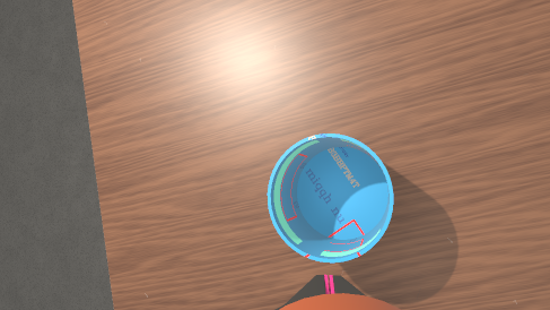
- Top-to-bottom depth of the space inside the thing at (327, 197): 6.0 cm
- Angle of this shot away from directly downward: 18 degrees
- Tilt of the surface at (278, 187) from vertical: 1 degree
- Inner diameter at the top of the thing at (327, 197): 7.6 cm
